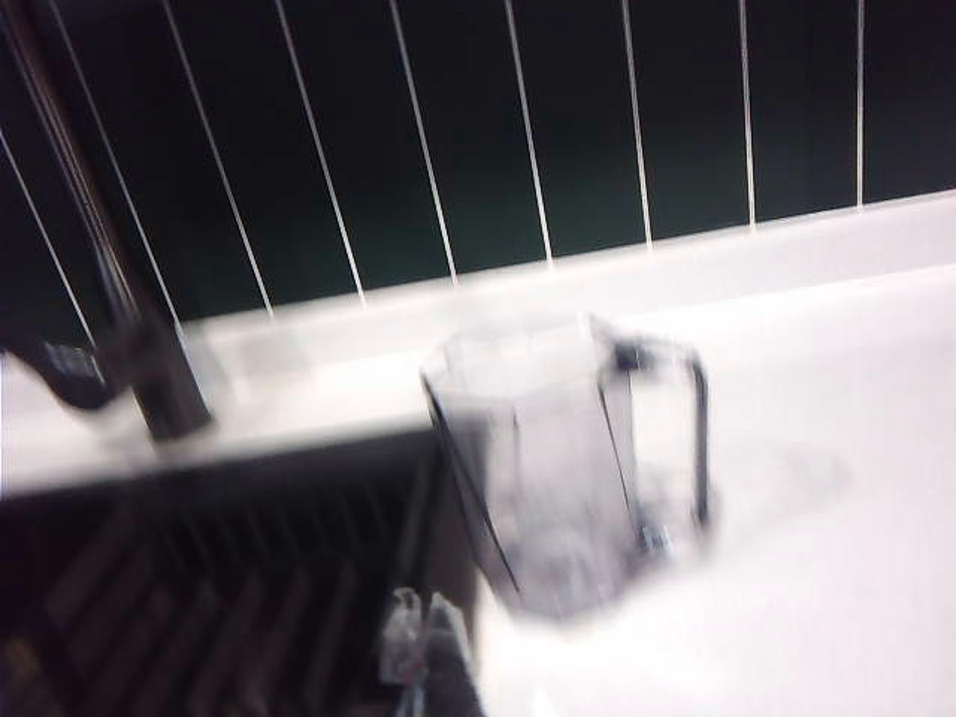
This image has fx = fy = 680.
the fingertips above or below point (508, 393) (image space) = below
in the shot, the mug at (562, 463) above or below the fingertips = above
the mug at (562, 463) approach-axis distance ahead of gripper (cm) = 13.9
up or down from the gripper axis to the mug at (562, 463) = down
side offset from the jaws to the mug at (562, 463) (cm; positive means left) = -3.5
